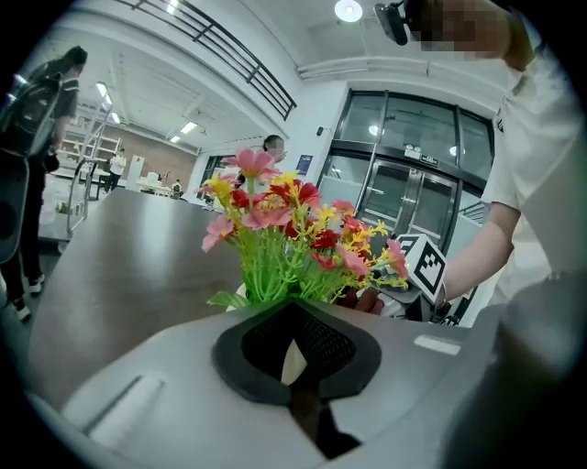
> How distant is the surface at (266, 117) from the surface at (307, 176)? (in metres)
around 1.565 metres
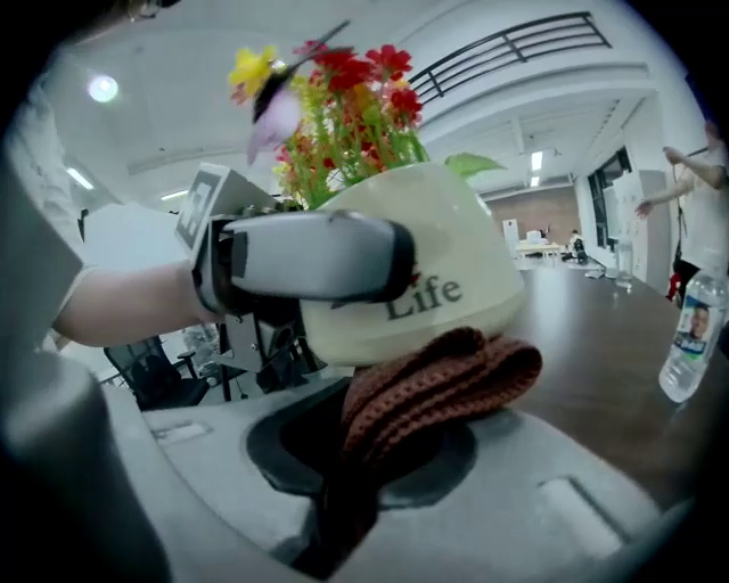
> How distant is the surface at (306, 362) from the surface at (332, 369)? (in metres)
around 0.281 metres
